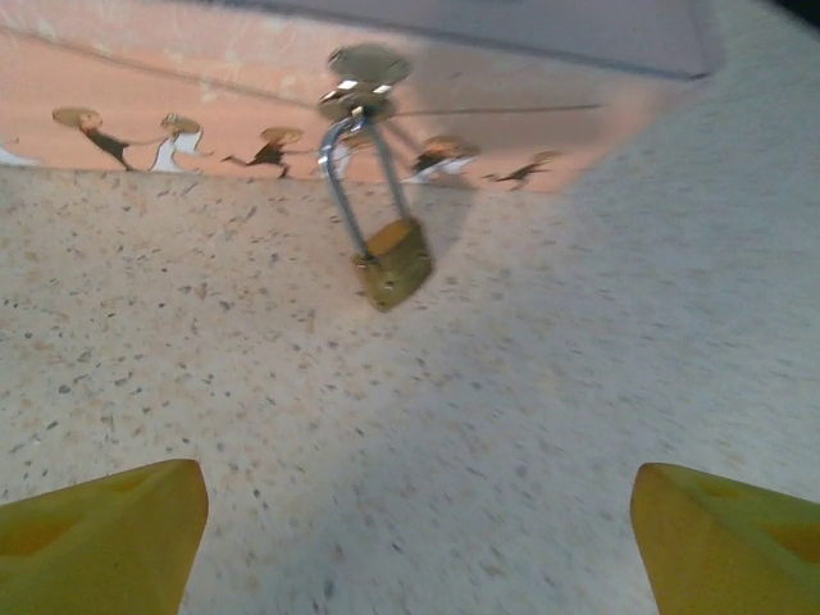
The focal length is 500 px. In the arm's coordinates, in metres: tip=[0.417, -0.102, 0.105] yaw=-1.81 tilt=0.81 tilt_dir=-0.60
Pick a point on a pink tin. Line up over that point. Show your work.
Pink tin: pixel (192, 103)
Going straight down, the gripper lands at: (325, 469)
Gap right in the image ≈ -0.053 m
Gap up in the image ≈ 0.104 m
Image right, in the arm's axes = (cos(yaw), sin(yaw)) = (cos(-1.81), sin(-1.81)) = (-0.237, -0.972)
Image up, in the arm's axes = (-sin(yaw), cos(yaw)) = (0.972, -0.237)
Move = gap right × image right + gap up × image up = -0.053 × (-0.237, -0.972) + 0.104 × (0.972, -0.237) = (0.114, 0.027) m
New position = tip + move = (0.417, -0.102) + (0.114, 0.027) = (0.531, -0.075) m
Distance to move = √(0.114² + 0.027²) = 0.117 m
Lined up before the move (within 0.02 m)? 0.117 ≥ 0.02, so no
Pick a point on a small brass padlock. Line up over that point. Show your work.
Small brass padlock: pixel (391, 263)
Going straight down, the gripper lands at: (325, 469)
Gap right in the image ≈ 0.016 m
Gap up in the image ≈ 0.073 m
Image right, in the arm's axes = (cos(yaw), sin(yaw)) = (cos(-1.81), sin(-1.81)) = (-0.237, -0.972)
Image up, in the arm's axes = (-sin(yaw), cos(yaw)) = (0.972, -0.237)
Move = gap right × image right + gap up × image up = 0.016 × (-0.237, -0.972) + 0.073 × (0.972, -0.237) = (0.067, -0.033) m
New position = tip + move = (0.417, -0.102) + (0.067, -0.033) = (0.484, -0.135) m
Distance to move = √(0.067² + (-0.033)²) = 0.075 m
Lined up before the move (within 0.02 m)? 0.075 ≥ 0.02, so no
